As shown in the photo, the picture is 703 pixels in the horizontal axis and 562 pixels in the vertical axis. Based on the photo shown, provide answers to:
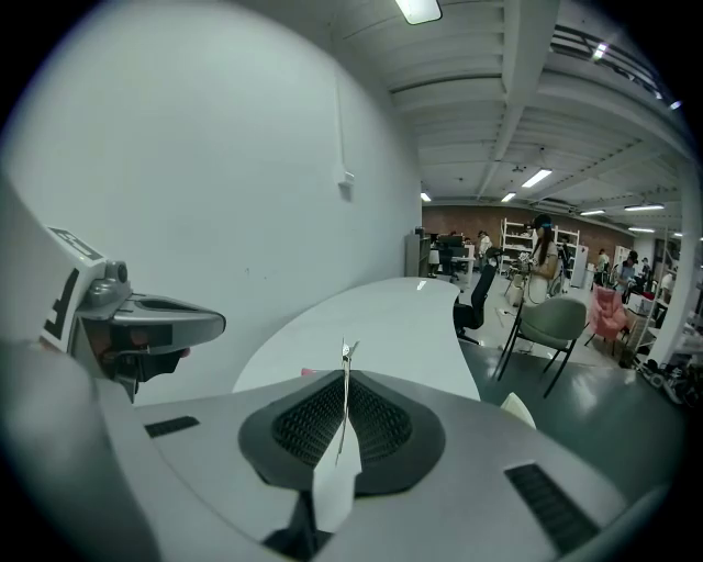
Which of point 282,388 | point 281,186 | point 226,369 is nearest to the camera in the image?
point 282,388

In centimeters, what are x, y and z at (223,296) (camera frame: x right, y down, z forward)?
(-35.6, 2.2, 41.4)

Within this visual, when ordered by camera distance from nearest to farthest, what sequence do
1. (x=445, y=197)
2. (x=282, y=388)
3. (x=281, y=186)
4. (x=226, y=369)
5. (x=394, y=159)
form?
(x=282, y=388) < (x=226, y=369) < (x=281, y=186) < (x=394, y=159) < (x=445, y=197)

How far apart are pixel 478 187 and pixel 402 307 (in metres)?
5.728

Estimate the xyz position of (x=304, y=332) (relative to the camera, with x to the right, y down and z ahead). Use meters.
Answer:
(-0.142, 0.142, 0.531)

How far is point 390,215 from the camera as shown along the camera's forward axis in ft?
4.203

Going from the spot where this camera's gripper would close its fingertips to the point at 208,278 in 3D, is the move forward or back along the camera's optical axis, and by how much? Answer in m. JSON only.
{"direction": "forward", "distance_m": 0.266}

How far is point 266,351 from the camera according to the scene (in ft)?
1.425

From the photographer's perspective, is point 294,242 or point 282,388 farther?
point 294,242

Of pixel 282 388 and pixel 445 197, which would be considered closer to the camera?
pixel 282 388

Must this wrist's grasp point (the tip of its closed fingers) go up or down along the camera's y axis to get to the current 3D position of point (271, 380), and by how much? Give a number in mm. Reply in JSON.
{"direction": "down", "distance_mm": 159}

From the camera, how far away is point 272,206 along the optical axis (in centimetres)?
49.7

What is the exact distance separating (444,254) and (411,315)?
343.9 cm

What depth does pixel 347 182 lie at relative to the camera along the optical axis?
723mm

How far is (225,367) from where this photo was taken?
42.6 centimetres

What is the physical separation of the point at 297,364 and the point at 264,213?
0.465 m

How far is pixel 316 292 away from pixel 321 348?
323 mm

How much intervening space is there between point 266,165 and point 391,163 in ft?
3.906

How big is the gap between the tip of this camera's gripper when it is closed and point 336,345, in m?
0.375

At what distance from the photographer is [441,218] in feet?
15.558

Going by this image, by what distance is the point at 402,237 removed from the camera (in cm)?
159.4

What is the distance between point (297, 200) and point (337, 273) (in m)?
0.395

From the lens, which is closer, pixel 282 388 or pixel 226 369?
pixel 282 388

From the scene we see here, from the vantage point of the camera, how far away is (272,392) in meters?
0.072

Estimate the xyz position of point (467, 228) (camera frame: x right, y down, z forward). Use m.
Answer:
(3.802, -1.922, 4.498)

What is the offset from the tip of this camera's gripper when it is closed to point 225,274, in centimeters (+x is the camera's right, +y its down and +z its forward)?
(-34.1, -9.3, 30.7)

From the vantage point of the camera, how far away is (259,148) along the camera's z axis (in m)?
0.404
